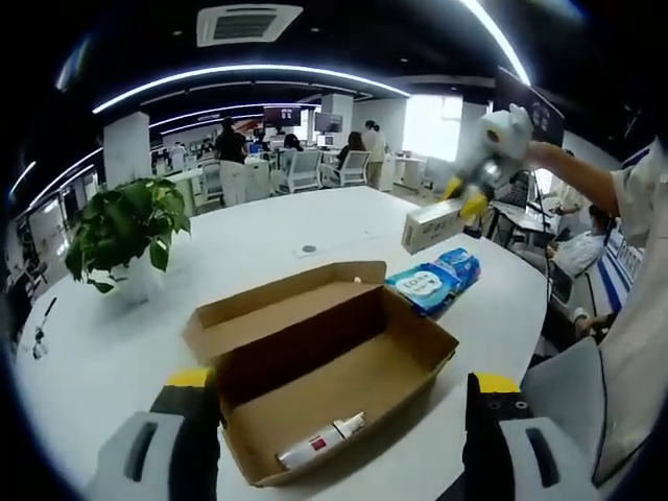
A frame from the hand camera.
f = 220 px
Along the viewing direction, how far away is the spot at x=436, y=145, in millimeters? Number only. 3934
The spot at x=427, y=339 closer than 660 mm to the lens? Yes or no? Yes
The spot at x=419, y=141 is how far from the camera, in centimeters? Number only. 419
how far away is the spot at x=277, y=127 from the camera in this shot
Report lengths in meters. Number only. 2.71
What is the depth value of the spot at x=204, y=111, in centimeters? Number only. 367
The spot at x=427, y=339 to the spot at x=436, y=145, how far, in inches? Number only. 197
